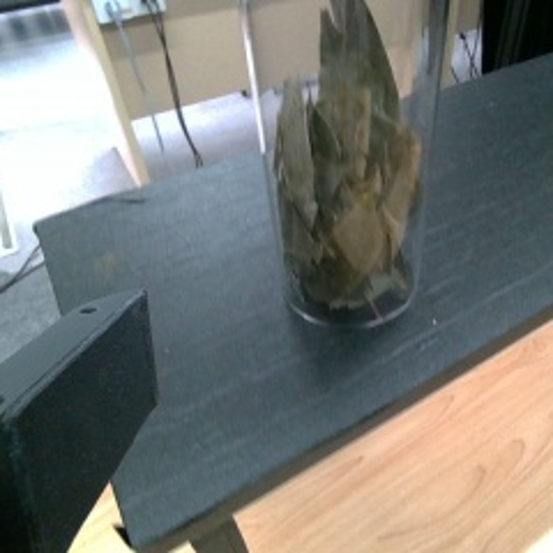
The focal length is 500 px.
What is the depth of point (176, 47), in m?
1.426
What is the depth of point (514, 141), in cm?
33.2
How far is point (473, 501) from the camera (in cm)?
34.7
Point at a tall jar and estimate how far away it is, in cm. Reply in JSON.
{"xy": [344, 54], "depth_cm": 15.5}
